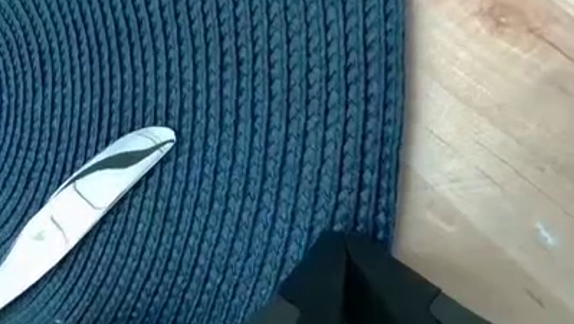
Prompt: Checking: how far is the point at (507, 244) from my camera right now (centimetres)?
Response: approx. 7.9 cm

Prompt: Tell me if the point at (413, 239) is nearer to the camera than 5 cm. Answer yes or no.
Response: no

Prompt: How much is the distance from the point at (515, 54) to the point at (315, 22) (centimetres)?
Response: approx. 4.1 cm

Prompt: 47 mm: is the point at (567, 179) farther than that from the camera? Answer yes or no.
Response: yes

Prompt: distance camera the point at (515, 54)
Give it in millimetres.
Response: approx. 79 mm

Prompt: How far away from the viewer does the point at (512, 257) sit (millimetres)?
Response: approx. 79 mm

